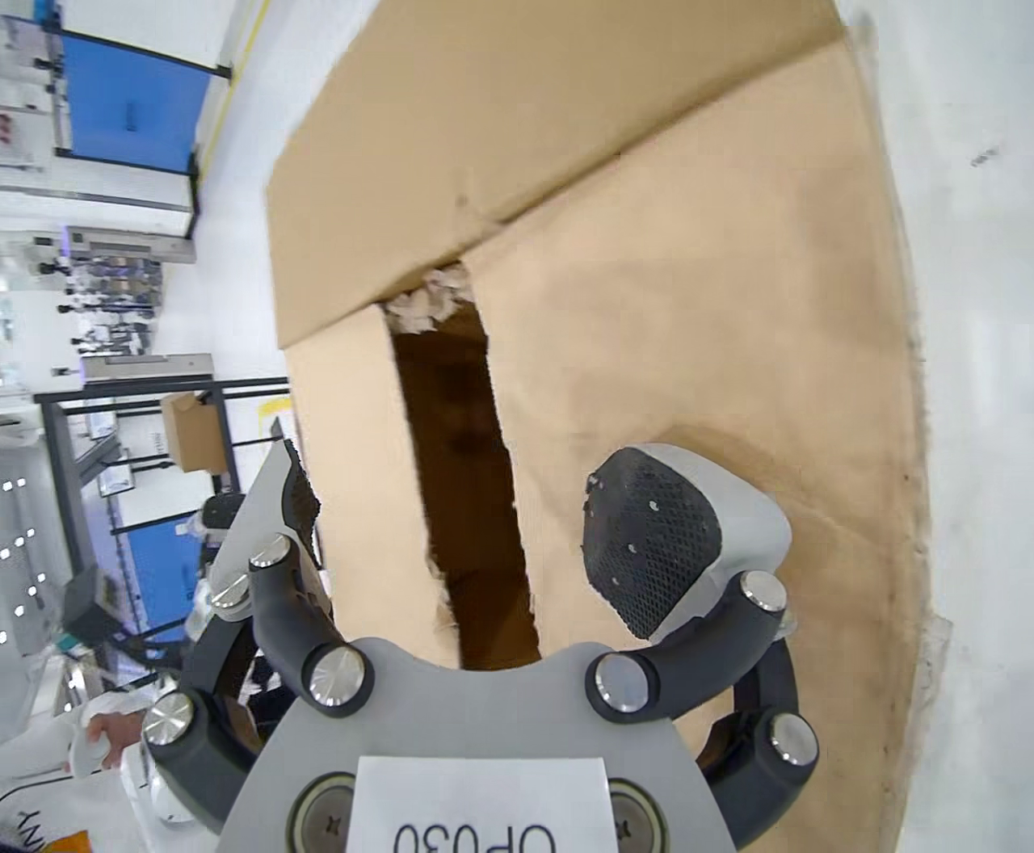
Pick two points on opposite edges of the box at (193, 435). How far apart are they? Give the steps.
Actual size: about 21.6 cm
Endpoints: (186, 392), (199, 469)
Size in pixels = sqrt((199 - 186)^2 + (469 - 392)^2) = 78 px
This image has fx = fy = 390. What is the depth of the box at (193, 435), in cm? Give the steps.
Distance = focal length * actual size / size in pixels = 390 * 21.6 / 78 = 108.0 cm
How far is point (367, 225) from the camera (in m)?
0.178
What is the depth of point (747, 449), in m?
0.091
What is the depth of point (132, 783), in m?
0.295
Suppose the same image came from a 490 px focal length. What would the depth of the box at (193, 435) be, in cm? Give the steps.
Distance = focal length * actual size / size in pixels = 490 * 21.6 / 78 = 135.7 cm
